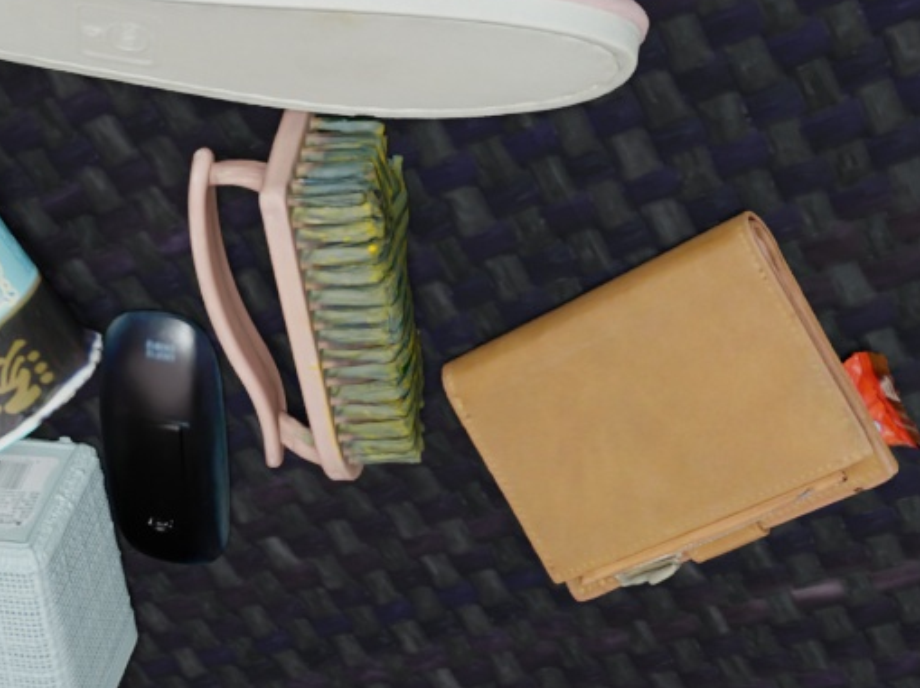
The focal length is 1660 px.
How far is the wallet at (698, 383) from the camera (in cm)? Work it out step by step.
Edges: (506, 501), (827, 337)
True size ≈ 12.9 cm
Size in the image = √((827 - 506)² + (501 - 337)²) = 360 px
Distance = focal length × true size / size in the image = 1660 × 12.9 / 360 = 59.5 cm
